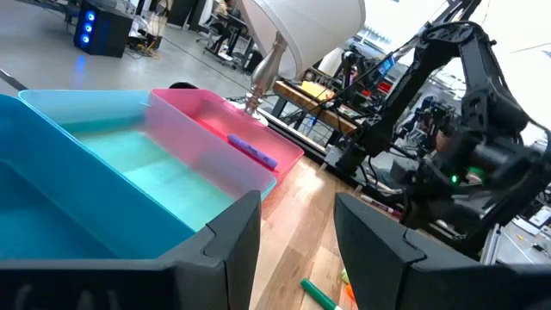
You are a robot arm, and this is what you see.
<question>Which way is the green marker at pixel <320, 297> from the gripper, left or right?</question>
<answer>Right</answer>
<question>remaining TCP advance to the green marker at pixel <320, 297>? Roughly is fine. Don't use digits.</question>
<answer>Fifteen centimetres</answer>
